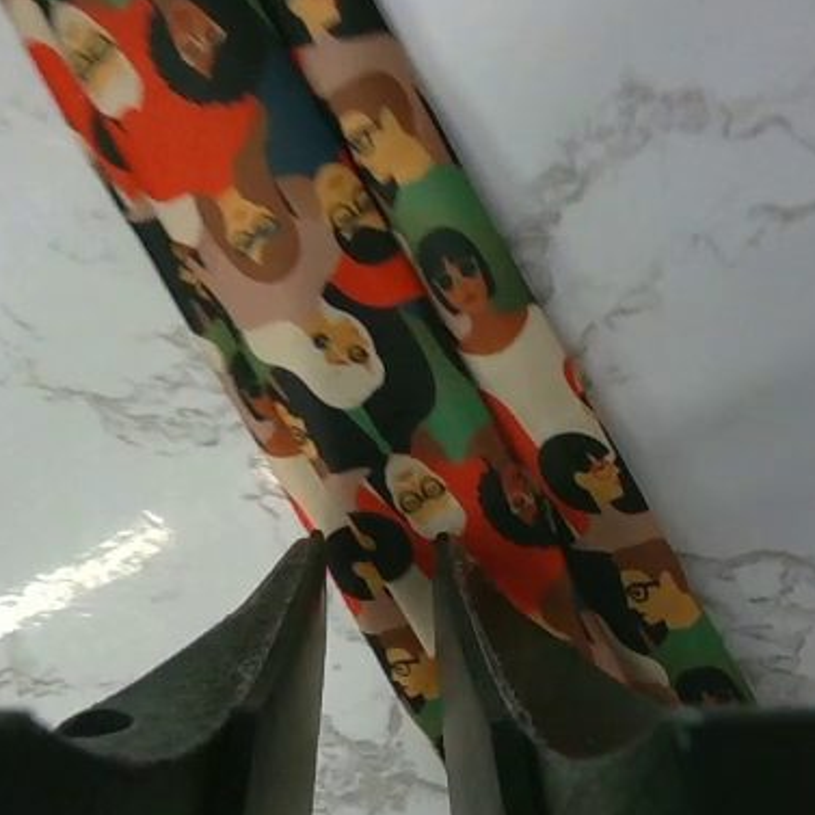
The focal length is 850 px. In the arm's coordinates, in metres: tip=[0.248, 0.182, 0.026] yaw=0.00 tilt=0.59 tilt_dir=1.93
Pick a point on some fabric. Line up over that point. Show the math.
Fabric: at (223, 63)
Where the gripper would land: (382, 554)
Gap right in the image ~ -0.022 m
Gap up in the image ~ 0.081 m
Image right, in the arm's axes = (cos(yaw), sin(yaw)) = (cos(0.00), sin(0.00)) = (1.000, 0.000)
Image up, in the arm's axes = (-sin(yaw), cos(yaw)) = (0.000, 1.000)
Move = gap right * image right + gap up * image up = -0.022 * (1.000, 0.000) + 0.081 * (0.000, 1.000) = (-0.022, 0.081) m
New position = tip + move = (0.248, 0.182) + (-0.022, 0.081) = (0.226, 0.263) m
Length of the move = sqrt((-0.022)**2 + 0.081**2) = 0.084 m
Lined up before the move (within 0.02 m)? 0.084 >= 0.02, so no
